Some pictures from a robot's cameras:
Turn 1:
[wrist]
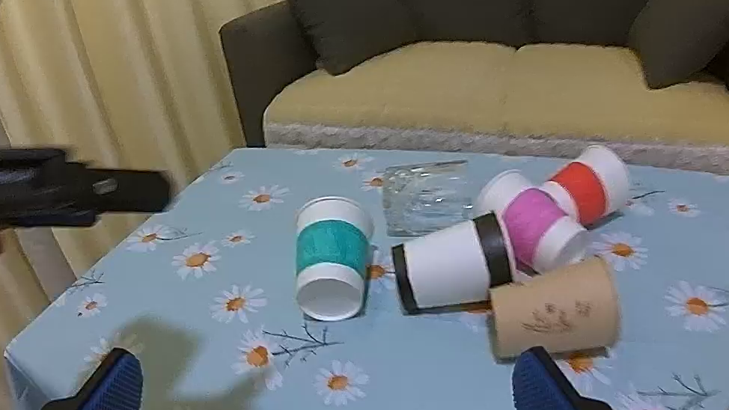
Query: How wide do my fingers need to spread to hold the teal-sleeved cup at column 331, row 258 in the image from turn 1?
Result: 7 centimetres
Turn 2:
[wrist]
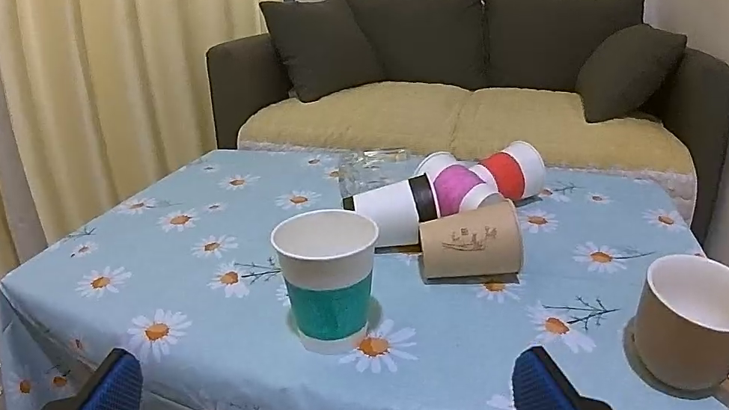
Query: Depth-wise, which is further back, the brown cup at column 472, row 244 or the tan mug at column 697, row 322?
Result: the brown cup
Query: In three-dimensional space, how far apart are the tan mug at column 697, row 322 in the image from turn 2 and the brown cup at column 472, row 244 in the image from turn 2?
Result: 21 centimetres
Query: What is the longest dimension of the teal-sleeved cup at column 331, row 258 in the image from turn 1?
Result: 11 centimetres
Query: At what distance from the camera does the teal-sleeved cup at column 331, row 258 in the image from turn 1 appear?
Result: 37 centimetres
